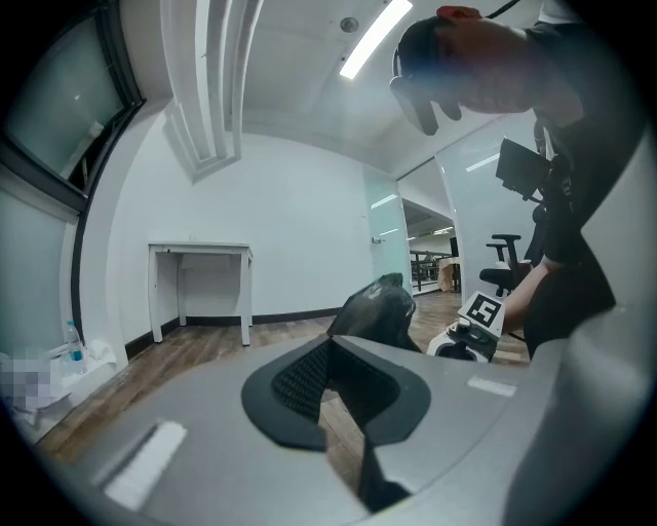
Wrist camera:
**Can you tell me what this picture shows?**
A fisheye view of a white-walled room with a wooden floor, where a person wearing a headset leans in from the right above a grey surface with a black-rimmed opening.

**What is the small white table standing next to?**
The small white table is standing next to the white wall.

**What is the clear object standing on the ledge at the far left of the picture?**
A plastic bottle

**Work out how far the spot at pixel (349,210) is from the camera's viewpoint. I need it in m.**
Maybe 2.34m.

